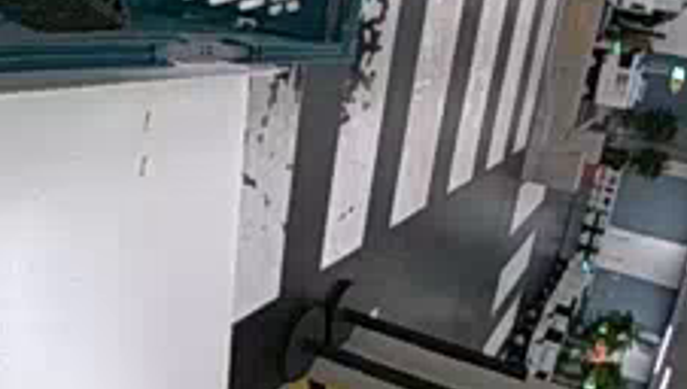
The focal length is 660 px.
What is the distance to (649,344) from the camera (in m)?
13.40

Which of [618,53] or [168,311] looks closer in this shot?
[168,311]

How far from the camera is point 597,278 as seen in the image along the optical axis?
14297mm

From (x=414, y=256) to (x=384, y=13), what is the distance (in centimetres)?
168.7

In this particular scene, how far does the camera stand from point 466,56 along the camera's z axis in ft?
12.63

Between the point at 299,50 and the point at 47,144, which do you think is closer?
the point at 299,50

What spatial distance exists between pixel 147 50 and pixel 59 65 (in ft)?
0.15

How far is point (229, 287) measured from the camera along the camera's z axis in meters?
0.70

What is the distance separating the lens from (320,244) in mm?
2696

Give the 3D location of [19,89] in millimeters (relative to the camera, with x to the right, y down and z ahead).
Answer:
(-187, -60, 392)

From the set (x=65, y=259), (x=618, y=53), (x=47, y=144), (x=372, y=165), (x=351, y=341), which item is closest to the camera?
(x=47, y=144)

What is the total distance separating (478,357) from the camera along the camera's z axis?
282.2cm

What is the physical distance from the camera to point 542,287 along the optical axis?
10.74 metres

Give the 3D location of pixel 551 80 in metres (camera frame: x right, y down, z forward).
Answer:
(2.070, -1.128, 6.497)

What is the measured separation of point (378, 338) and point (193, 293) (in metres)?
2.78

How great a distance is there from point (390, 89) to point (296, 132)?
806mm

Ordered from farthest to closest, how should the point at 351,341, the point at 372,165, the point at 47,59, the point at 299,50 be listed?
the point at 351,341, the point at 372,165, the point at 299,50, the point at 47,59

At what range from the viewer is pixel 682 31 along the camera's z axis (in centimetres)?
1303.2

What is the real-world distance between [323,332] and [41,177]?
2462mm

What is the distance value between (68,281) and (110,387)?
0.12 metres

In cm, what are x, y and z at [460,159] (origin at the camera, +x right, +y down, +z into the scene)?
(77.6, -22.7, 433.7)

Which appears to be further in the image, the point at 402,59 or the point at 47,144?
the point at 402,59

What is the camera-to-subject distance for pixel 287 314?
8.507ft
